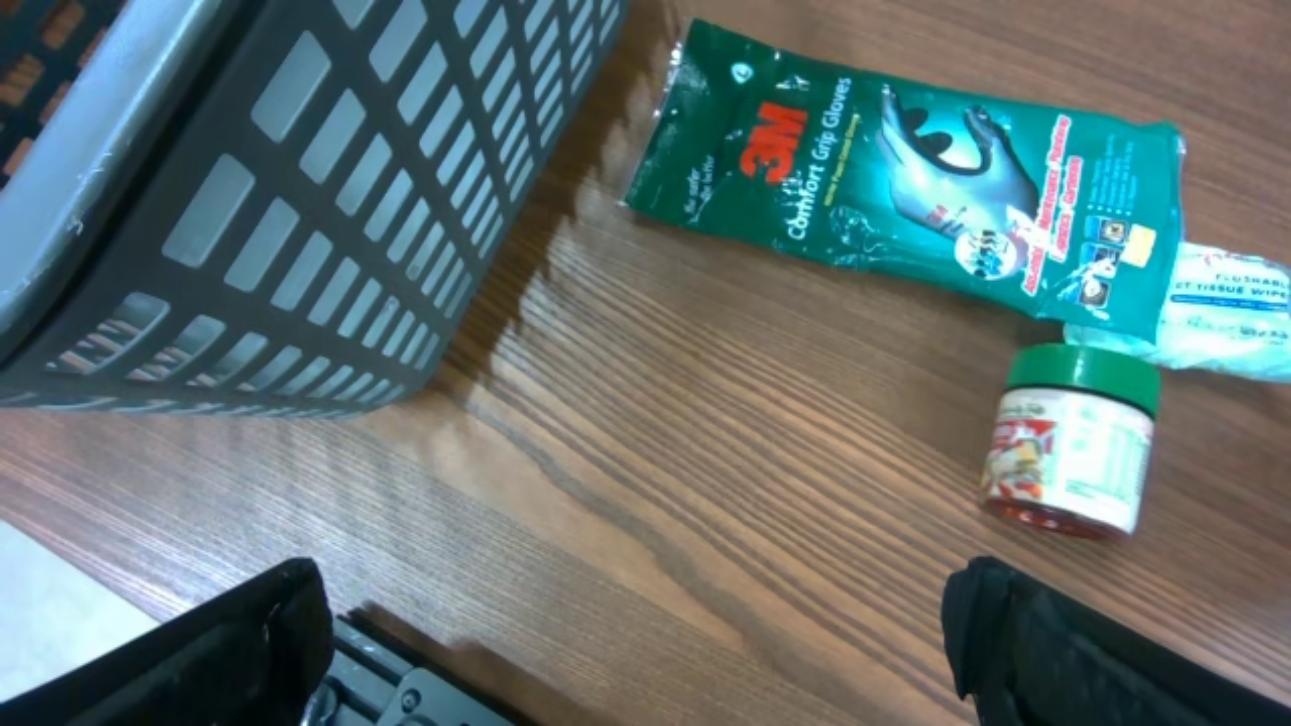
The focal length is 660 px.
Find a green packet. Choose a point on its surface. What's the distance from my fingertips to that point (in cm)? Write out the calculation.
Where the fingertips would meet: pixel (640, 596), depth ≈ 9.5 cm
Green packet: pixel (993, 198), depth ≈ 36.7 cm
Ahead = object depth - fingertip depth = 36.7 - 9.5 = 27.2 cm
Right of the fingertips ≈ 19.6 cm
Down from the fingertips ≈ -12.8 cm
Straight-line distance = √(ahead² + right² + down²) = √(27.2² + 19.6² + (-12.8)²) = 35.9 cm
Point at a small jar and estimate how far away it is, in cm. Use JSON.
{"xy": [1064, 474], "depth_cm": 30.8}
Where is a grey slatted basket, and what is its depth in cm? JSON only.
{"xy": [267, 291], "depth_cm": 18.9}
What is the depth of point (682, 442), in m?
0.374
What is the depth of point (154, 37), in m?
0.112
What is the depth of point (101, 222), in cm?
12.0
